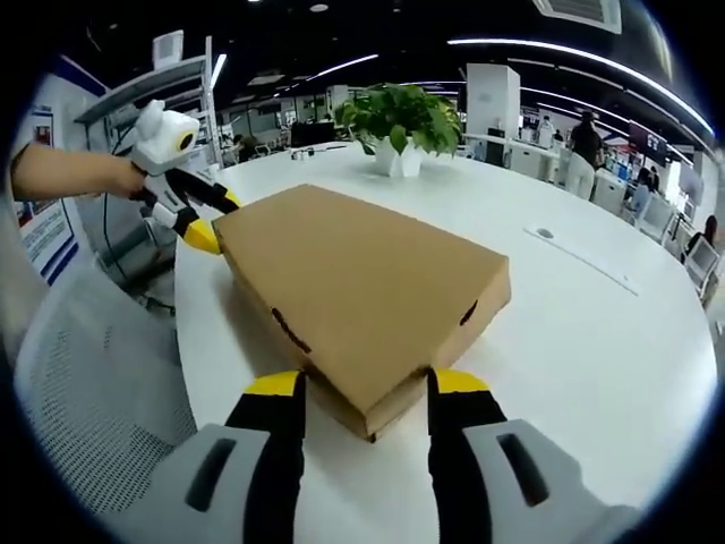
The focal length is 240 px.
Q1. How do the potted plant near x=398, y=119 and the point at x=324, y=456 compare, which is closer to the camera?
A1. The point at x=324, y=456

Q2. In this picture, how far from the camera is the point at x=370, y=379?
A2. Roughly 9.4 centimeters

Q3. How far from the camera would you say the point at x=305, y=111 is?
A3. Roughly 541.7 centimeters

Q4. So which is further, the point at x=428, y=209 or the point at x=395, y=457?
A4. The point at x=428, y=209

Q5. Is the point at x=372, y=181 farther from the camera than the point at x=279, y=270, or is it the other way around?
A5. The point at x=372, y=181

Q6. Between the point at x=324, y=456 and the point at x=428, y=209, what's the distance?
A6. Roughly 45.4 centimeters

